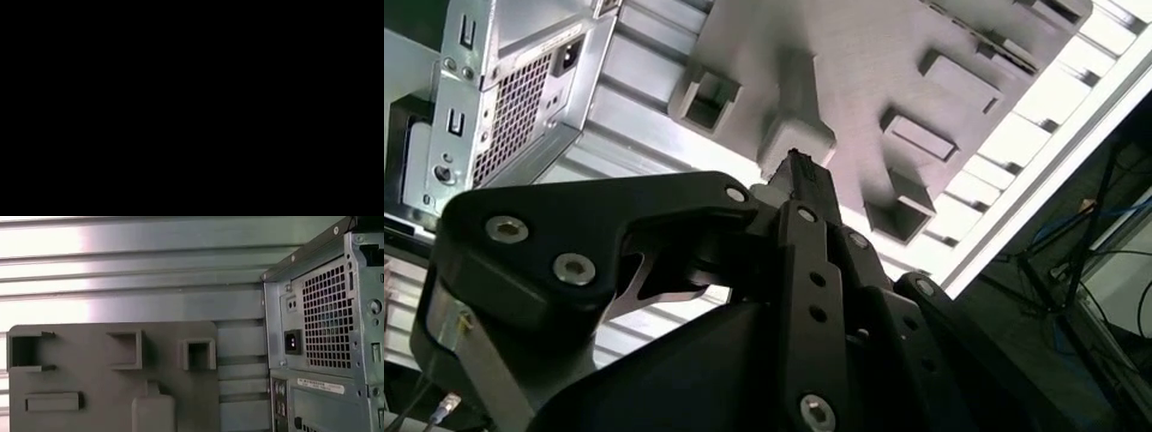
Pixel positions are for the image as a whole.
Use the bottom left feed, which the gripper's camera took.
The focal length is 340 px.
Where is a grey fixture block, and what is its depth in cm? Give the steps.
Location: (108, 387)
Endpoints: (9, 427), (219, 420)
Span in the image = √((219 − 9)² + (427 − 420)²) = 210 px
Physical span ≈ 21.9 cm
Distance = focal length × physical span ÷ span in the image = 340 × 21.9 ÷ 210 = 35.5 cm
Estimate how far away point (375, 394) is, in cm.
19.3
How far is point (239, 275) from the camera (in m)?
0.368
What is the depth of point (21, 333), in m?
0.318
